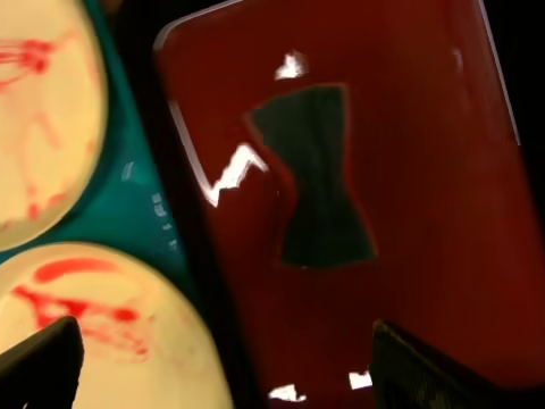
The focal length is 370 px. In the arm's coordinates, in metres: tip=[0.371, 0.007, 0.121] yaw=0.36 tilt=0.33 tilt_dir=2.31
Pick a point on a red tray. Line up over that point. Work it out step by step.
Red tray: at (433, 170)
Going straight down, the gripper lands at: (251, 236)
Offset right in the image ≈ 0.096 m
Offset up in the image ≈ 0.040 m
Image right, in the arm's axes = (cos(yaw), sin(yaw)) = (cos(0.36), sin(0.36)) = (0.936, 0.352)
Image up, in the arm's axes = (-sin(yaw), cos(yaw)) = (-0.352, 0.936)
Move = offset right · image right + offset up · image up = 0.096 · (0.936, 0.352) + 0.040 · (-0.352, 0.936) = (0.076, 0.071) m
New position = tip + move = (0.371, 0.007) + (0.076, 0.071) = (0.447, 0.078) m
Distance to move = √(0.076² + 0.071²) = 0.104 m
Already lined up (within 0.02 m)? 0.104 ≥ 0.02, so no
